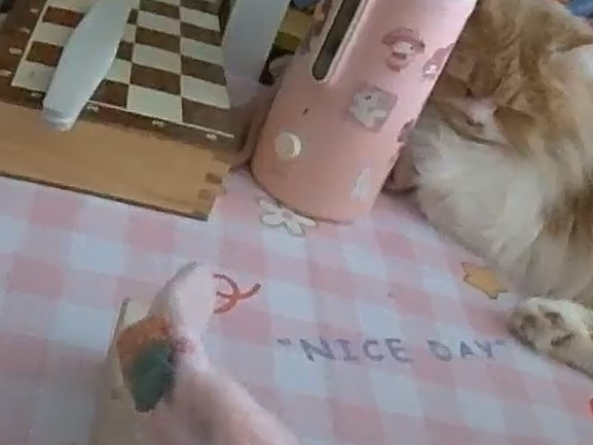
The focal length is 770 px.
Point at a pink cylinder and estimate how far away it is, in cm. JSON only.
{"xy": [391, 15], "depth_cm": 38.8}
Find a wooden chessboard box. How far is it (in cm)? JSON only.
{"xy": [157, 136], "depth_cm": 38.8}
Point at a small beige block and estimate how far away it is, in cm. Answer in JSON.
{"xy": [117, 429], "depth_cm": 29.5}
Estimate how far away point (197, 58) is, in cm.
47.6
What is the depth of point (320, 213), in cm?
46.9
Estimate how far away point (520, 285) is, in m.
0.503
